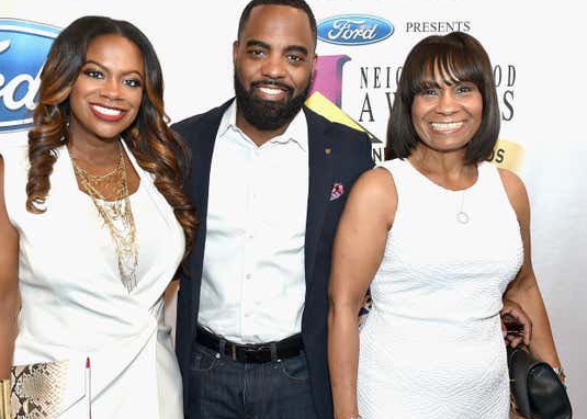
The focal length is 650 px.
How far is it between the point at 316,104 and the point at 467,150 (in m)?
0.98

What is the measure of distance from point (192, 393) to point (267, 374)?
0.26 metres

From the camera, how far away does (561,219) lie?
2781 millimetres

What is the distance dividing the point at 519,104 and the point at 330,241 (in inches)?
48.4

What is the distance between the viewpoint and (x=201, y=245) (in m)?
1.95

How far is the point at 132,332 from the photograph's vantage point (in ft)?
5.49

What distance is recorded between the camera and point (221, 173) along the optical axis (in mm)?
2019

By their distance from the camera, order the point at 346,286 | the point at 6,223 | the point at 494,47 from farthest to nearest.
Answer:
the point at 494,47 > the point at 346,286 > the point at 6,223

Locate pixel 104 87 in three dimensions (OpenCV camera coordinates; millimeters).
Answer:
(-483, -313, 1656)

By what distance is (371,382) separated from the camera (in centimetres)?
185

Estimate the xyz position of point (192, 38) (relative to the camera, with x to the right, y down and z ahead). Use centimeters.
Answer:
(-42, -71, 270)

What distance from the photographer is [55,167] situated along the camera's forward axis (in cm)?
163

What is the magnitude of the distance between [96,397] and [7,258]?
1.37ft

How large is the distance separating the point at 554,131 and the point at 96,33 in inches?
75.0

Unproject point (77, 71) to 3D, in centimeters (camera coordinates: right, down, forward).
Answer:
(-55, -35, 164)

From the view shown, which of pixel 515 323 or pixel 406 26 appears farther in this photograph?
pixel 406 26

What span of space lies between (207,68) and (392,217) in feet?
4.20

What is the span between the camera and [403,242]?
5.82 feet

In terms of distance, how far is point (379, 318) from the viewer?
1866 millimetres

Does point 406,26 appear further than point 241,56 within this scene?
Yes

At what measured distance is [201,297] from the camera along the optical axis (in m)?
2.04

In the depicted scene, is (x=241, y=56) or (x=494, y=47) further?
(x=494, y=47)

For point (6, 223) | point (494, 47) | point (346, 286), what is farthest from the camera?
point (494, 47)
